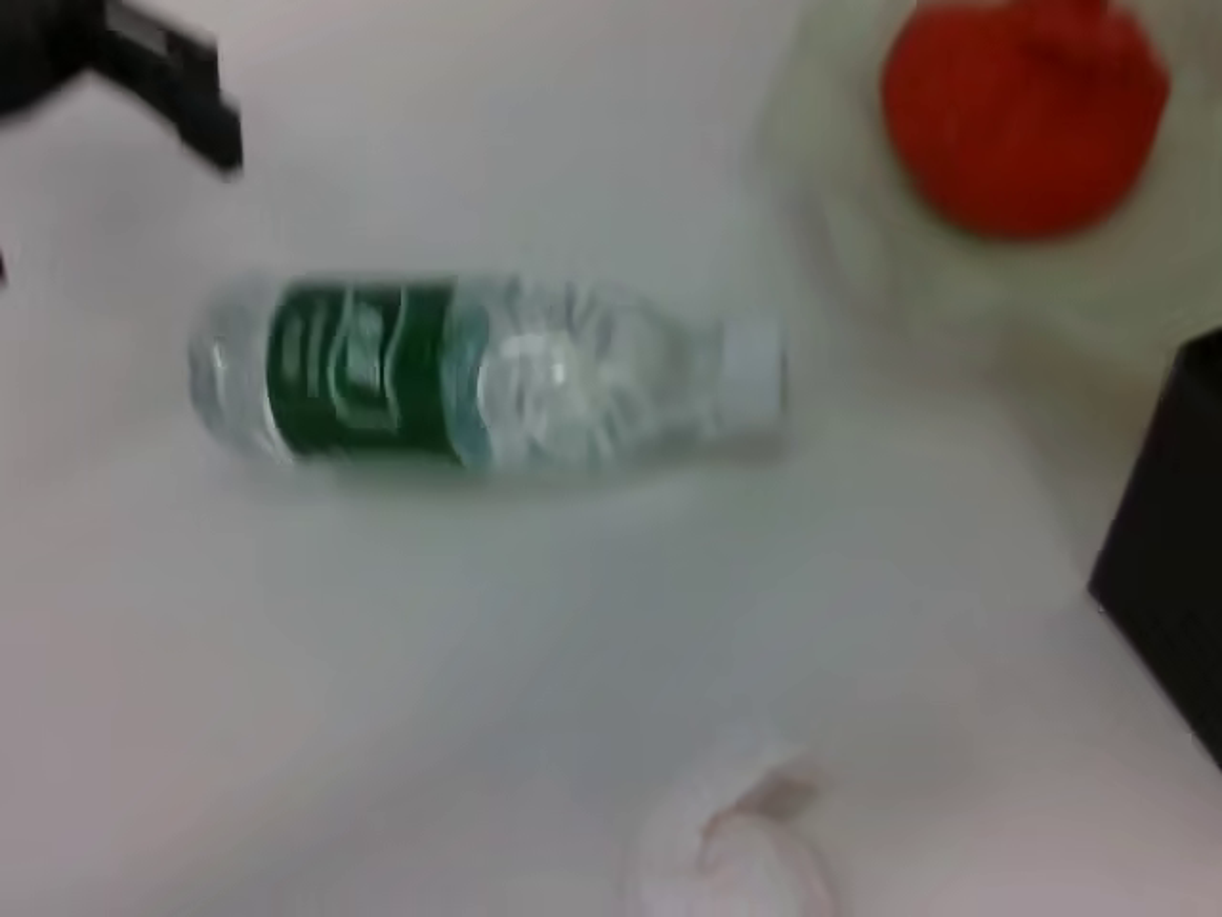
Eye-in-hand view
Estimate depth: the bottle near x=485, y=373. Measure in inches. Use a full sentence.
The bottle near x=485, y=373 appears at a camera distance of 13.2 inches.
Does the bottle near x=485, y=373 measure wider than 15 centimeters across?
No
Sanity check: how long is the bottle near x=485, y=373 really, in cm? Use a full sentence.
At its longest, the bottle near x=485, y=373 measures roughly 18.0 centimeters.
